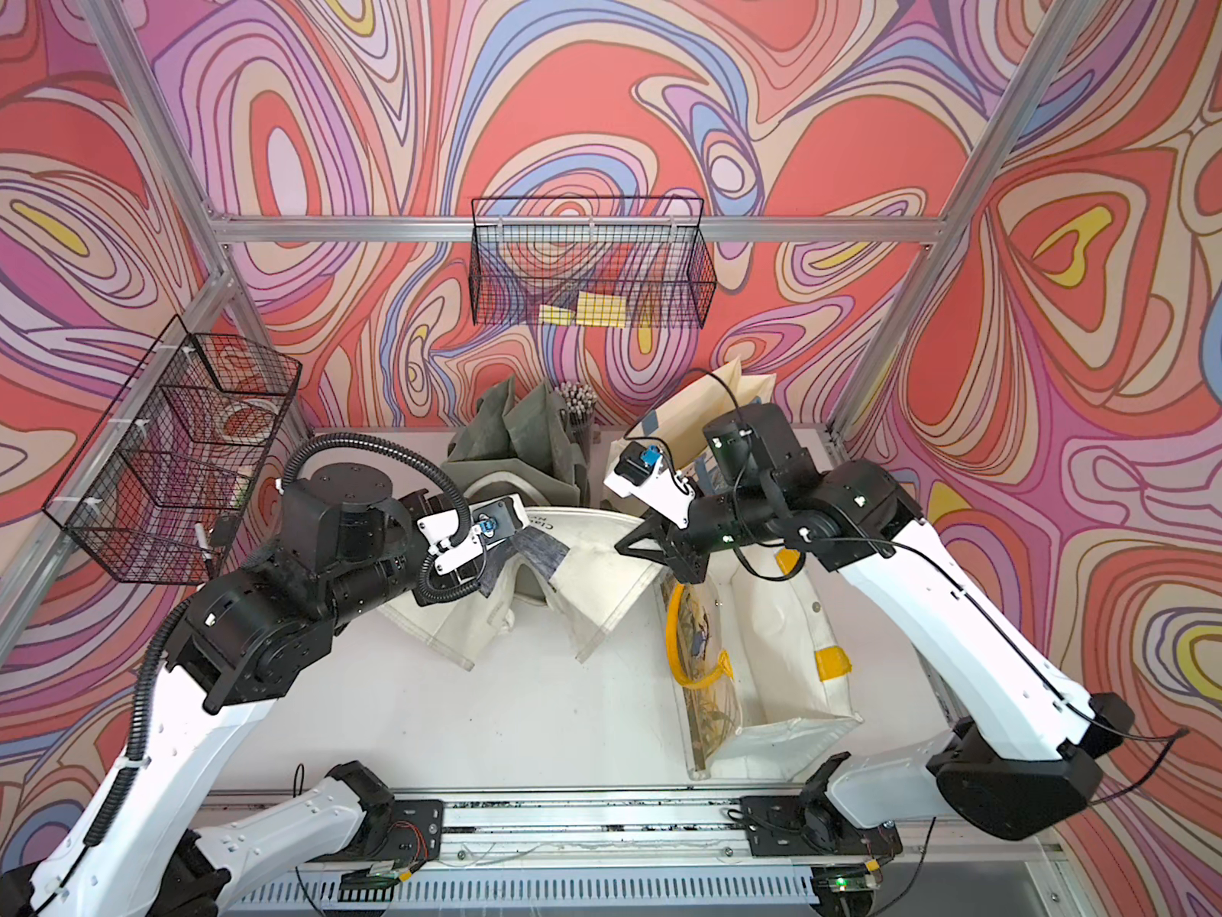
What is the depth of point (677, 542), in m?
0.545
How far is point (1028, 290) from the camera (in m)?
0.775
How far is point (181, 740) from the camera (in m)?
0.356
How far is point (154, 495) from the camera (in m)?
0.748
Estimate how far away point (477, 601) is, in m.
0.779
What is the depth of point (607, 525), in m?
0.627
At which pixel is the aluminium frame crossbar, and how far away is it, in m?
(480, 231), 0.896 m
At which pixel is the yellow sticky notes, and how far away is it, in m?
(596, 309), 0.937 m
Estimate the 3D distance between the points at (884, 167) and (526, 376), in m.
0.693
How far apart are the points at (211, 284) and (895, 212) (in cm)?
113.1
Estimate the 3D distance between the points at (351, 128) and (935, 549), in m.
0.909
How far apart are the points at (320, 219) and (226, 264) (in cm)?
17.7
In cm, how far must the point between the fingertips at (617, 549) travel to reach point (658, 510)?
10.6
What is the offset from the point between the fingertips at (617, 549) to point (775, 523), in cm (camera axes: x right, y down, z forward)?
11.0, -4.1, -17.4
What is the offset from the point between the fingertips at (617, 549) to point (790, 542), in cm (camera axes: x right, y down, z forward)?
12.4, -2.6, -16.8
